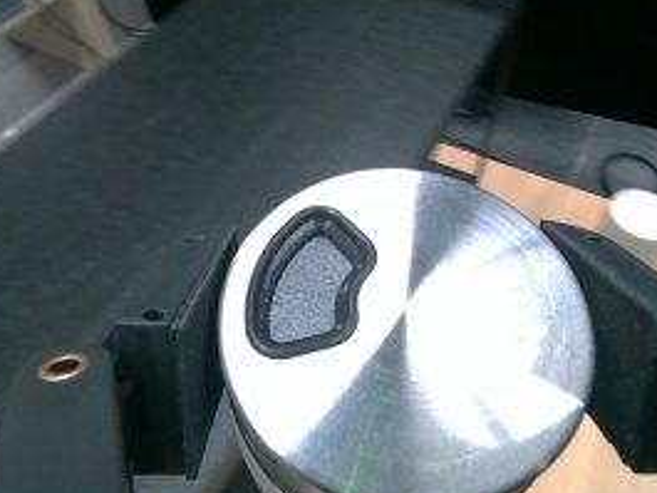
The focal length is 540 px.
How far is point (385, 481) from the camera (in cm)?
6.7
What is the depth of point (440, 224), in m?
0.089
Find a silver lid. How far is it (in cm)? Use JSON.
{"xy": [412, 372], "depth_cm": 7.5}
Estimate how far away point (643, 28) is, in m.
1.070
